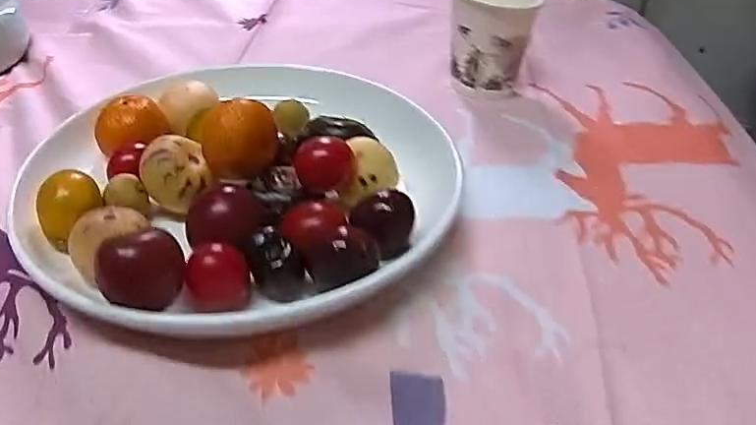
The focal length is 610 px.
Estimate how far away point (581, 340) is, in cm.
26.0
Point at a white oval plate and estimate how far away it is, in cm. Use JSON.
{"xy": [427, 155], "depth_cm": 34.5}
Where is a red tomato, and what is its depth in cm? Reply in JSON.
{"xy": [213, 272], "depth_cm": 26.6}
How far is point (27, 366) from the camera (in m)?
0.269
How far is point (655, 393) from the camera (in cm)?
23.4
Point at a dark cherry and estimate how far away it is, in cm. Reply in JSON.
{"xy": [339, 258], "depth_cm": 26.2}
